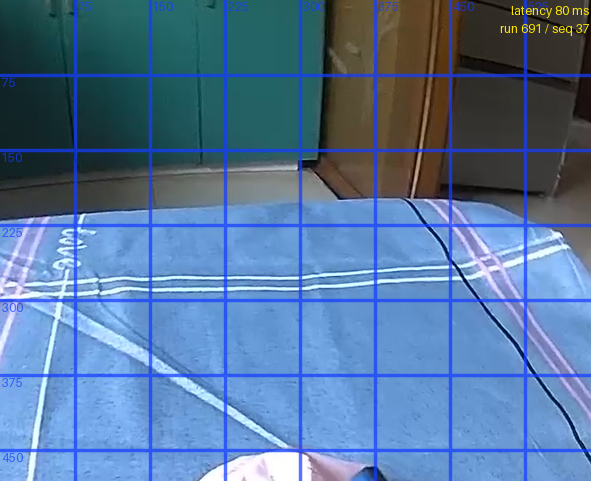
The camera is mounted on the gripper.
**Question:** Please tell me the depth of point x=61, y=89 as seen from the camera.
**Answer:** Point x=61, y=89 lies at roughly 1.51 metres from the camera.

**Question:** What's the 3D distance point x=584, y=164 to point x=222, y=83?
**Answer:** The real-world distance between point x=584, y=164 and point x=222, y=83 is approximately 2.22 metres.

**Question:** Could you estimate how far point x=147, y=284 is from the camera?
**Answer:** From the viewpoint of this photo, point x=147, y=284 is 0.33 metres away.

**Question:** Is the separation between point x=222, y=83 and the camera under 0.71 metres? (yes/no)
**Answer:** no

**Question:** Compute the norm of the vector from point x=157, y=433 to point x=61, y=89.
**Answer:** Going straight from point x=157, y=433 to point x=61, y=89 covers 1.56 metres.

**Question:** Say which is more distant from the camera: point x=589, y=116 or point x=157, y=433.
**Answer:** Between point x=157, y=433 and point x=589, y=116, the one that lies farther from the camera is point x=589, y=116.

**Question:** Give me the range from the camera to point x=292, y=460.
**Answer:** Point x=292, y=460 sits 0.17 metres from the camera.

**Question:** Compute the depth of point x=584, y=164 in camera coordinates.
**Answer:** The depth of point x=584, y=164 is 2.76 metres.

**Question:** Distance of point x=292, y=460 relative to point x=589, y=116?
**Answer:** The actual distance between point x=589, y=116 and point x=292, y=460 is close to 4.97 metres.

